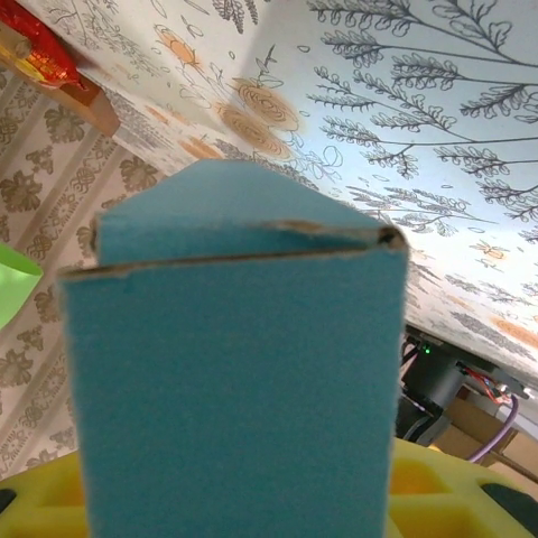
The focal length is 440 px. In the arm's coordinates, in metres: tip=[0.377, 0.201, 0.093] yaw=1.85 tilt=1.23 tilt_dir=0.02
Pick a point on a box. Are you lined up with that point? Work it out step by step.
Box: at (232, 371)
Spot straight below the gripper: (471, 113)
Gap right in the image ~ -0.015 m
Gap up in the image ~ 0.045 m, after correcting for the viewing angle (in raw pixels, the point is below the landing spot)
Image right, in the arm's axes = (cos(yaw), sin(yaw)) = (cos(1.85), sin(1.85)) = (-0.276, 0.961)
Image up, in the arm's axes = (-sin(yaw), cos(yaw)) = (-0.961, -0.276)
Move = gap right * image right + gap up * image up = -0.015 * (-0.276, 0.961) + 0.045 * (-0.961, -0.276) = (-0.039, -0.027) m
New position = tip + move = (0.377, 0.201) + (-0.039, -0.027) = (0.338, 0.174) m
Distance to move = sqrt((-0.039)**2 + (-0.027)**2) = 0.047 m
Lined up (within 0.02 m)? 0.047 >= 0.02, so no
